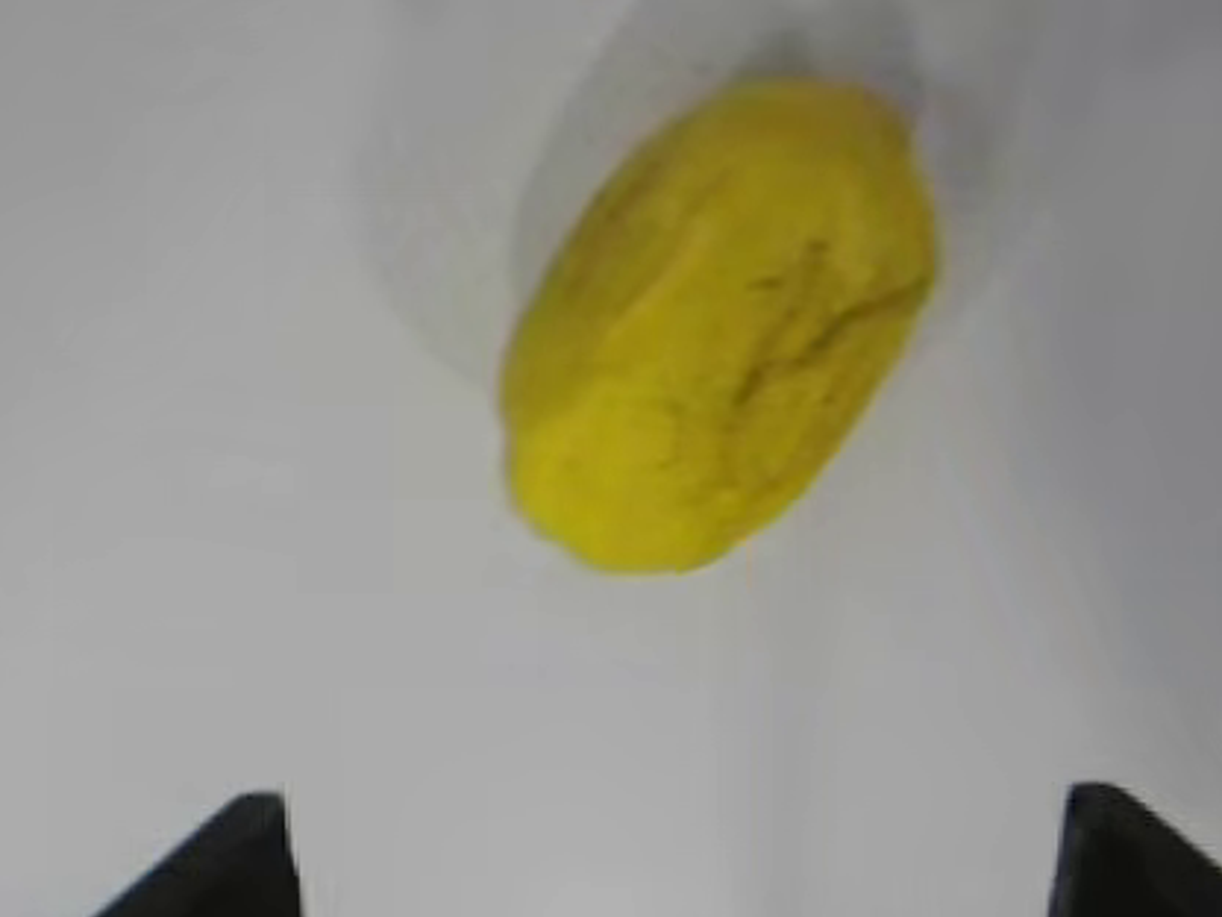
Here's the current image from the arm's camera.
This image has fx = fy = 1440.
**Could you tell me how long the yellow lemon is in the real world (meters)?**
0.077m

**The yellow lemon — how wide is it in reality (meters)?**
0.052m

**Can you tell how far the yellow lemon is from the camera (meters)?**
0.187m

